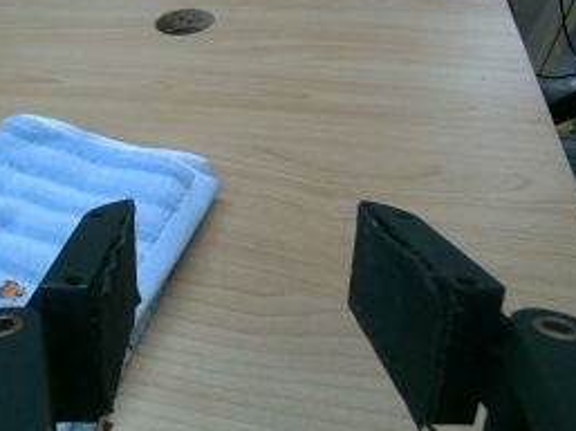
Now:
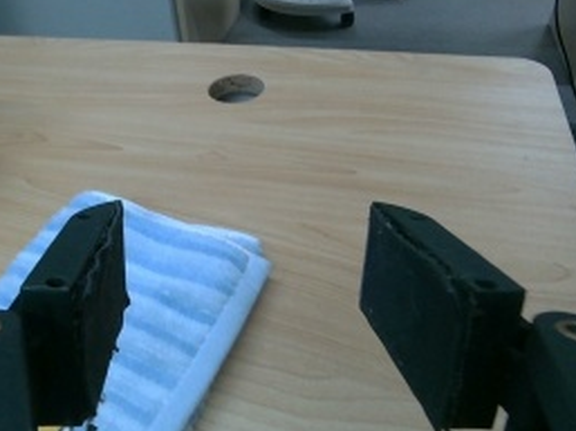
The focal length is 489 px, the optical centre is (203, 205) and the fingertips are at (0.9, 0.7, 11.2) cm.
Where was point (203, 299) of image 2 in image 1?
[143, 216]
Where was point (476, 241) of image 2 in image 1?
[435, 156]
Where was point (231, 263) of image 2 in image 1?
[175, 180]
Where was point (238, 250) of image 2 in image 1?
[183, 167]
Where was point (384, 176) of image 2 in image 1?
[338, 98]
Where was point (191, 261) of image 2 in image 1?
[131, 180]
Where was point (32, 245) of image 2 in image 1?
out of view
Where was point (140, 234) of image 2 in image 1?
[74, 156]
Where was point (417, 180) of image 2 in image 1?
[373, 101]
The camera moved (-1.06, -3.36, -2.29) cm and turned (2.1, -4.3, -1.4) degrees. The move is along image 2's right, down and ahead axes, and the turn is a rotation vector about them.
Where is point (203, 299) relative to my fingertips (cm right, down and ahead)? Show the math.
In image 1: (143, 216)
Lens distortion: small
Without the rotation = (143, 216) rotated by (-2.1, 4.3, 1.4) degrees = (179, 233)
Shift in y = 233 - 299 = -66 px
Pixels from centre = 233 - 205 = 28 px
Depth = (focal length * move down - pixels from centre * move ahead) / shift = (489 * (-3.36) - 28 * (-2.29)) / (-66) = (-1643.04 - (-64.12)) / (-66) = -1578.92 / (-66) = 23.9 cm
Right of the camera = (x - centre x) * depth / focal length = (203 - 203) * 23.9 / 489 = 0.0 cm
Down from the camera = (y - centre y) * depth / focal length = (299 - 205) * 23.9 / 489 = 4.6 cm
From the fingertips = (right, down, depth) - fingertips = (0.0, 4.6, 23.9) - (0.9, 0.7, 11.2) = (-0.9, 3.9, 12.7) cm
Between the fingers? no
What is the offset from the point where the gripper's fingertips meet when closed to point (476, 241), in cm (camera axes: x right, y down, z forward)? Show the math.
In image 1: (435, 156)
Lens distortion: small
Without the rotation = (435, 156) rotated by (-2.1, 4.3, 1.4) degrees = (482, 179)
Shift in y = 179 - 241 = -62 px
Pixels from centre = 179 - 205 = -26 px
Depth = (focal length * move down - pixels from centre * move ahead) / shift = (489 * (-3.36) - (-26) * (-2.29)) / (-62) = (-1643.04 - 59.54) / (-62) = -1702.58 / (-62) = 27.5 cm
Right of the camera = (x - centre x) * depth / focal length = (476 - 203) * 27.5 / 489 = 15.4 cm
Down from the camera = (y - centre y) * depth / focal length = (241 - 205) * 27.5 / 489 = 2.0 cm
From the fingertips = (right, down, depth) - fingertips = (15.4, 2.0, 27.5) - (0.9, 0.7, 11.2) = (14.5, 1.3, 16.3) cm
Between the fingers? no
